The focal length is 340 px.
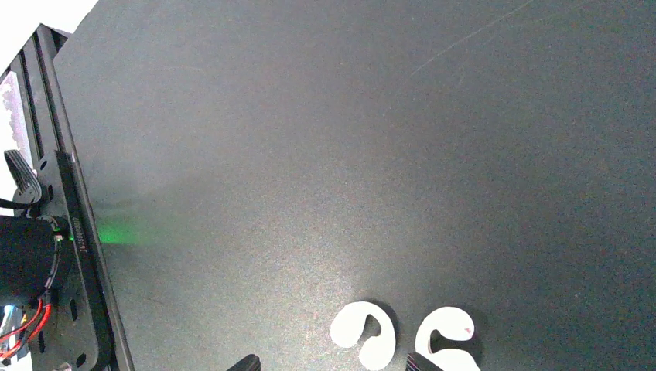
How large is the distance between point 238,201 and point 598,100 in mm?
176

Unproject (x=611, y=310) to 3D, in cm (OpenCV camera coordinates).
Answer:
(9.8, 4.2, 11.3)

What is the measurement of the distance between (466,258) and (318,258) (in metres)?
0.068

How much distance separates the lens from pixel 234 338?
17.8 cm

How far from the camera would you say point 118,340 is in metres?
0.216

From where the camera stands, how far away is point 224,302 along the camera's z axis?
0.611ft

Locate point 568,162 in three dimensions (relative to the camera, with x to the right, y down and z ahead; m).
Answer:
(0.094, -0.009, 0.128)

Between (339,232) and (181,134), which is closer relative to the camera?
(339,232)

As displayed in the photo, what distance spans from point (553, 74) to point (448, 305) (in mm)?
105

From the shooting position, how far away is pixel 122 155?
26.3cm

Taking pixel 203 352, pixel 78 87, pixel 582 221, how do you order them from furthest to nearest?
1. pixel 78 87
2. pixel 203 352
3. pixel 582 221

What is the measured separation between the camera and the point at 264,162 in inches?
7.73

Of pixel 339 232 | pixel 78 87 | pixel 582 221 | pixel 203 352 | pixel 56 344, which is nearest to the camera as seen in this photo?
pixel 582 221

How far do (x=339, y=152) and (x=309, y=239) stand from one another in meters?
0.048

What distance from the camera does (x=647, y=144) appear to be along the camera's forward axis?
0.118 meters

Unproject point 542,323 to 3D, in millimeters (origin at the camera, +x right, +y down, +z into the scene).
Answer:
(79, 50, 120)

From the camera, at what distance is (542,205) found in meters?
0.128

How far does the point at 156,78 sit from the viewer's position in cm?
26.7

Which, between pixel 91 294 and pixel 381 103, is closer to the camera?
pixel 381 103

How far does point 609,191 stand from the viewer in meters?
0.120

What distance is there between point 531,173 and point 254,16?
0.197m

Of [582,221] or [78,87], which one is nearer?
[582,221]

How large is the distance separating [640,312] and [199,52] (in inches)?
11.00
